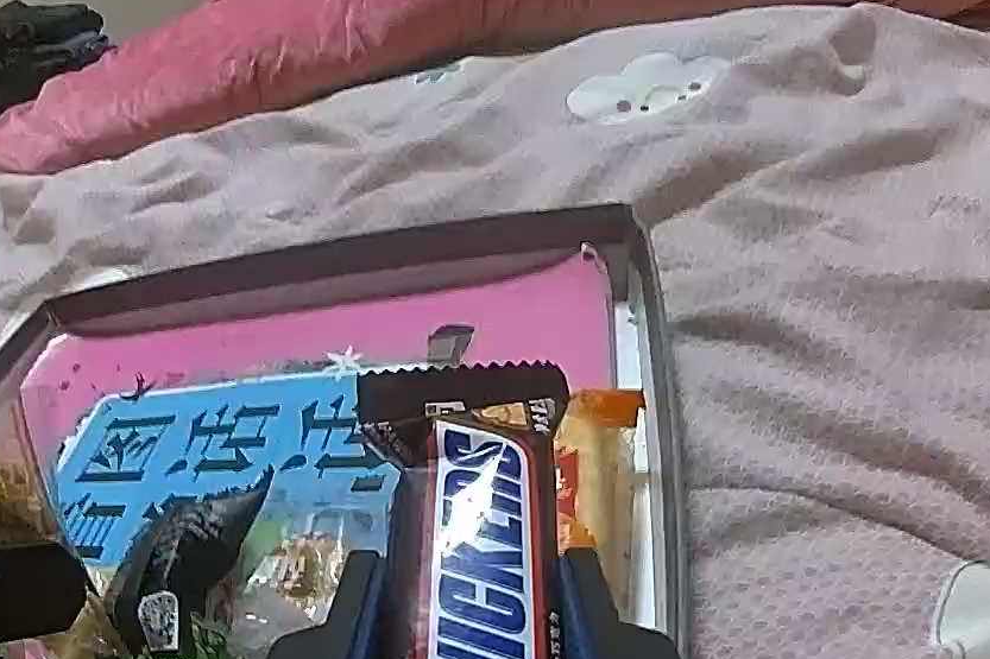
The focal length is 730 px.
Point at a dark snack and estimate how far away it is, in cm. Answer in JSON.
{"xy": [473, 632], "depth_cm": 10.0}
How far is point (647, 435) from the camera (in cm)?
20.6
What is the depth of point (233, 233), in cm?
38.0
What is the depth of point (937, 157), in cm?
28.4
